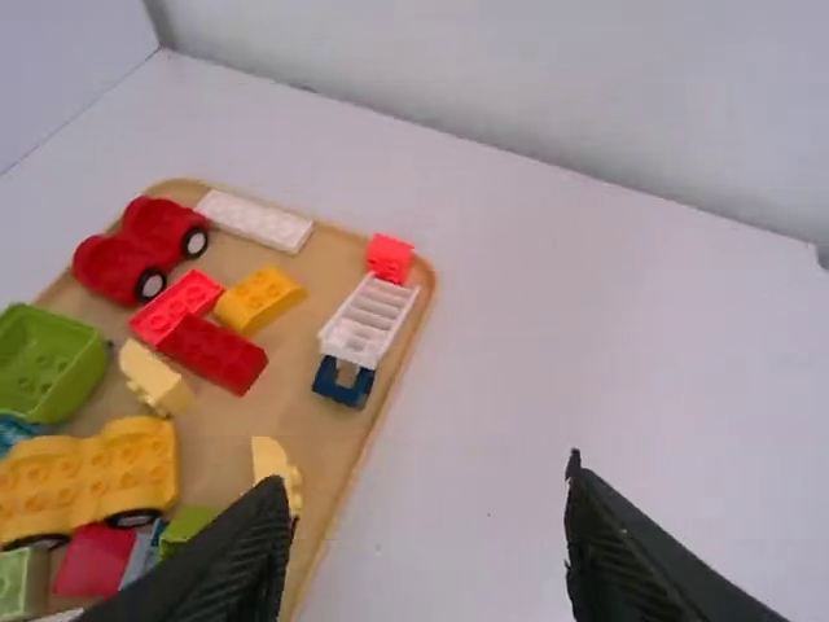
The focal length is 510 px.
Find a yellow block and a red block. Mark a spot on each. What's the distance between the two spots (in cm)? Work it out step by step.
Yellow block: at (266, 294), depth: about 37.0 cm
Red block: at (209, 349), depth: about 34.1 cm
Offset in the image plane: about 4.8 cm
Depth offset = 37.0 - 34.1 = 2.9 cm
Total distance = sqrt(offset in the image plane^2 + depth offset^2) = sqrt(4.8^2 + 2.9^2) = 5.6 cm
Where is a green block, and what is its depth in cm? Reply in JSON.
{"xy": [23, 566], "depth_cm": 26.3}
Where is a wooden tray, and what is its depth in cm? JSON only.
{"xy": [324, 434], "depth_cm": 33.8}
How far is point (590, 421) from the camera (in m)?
0.36
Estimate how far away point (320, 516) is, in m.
0.31
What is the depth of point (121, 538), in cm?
27.2
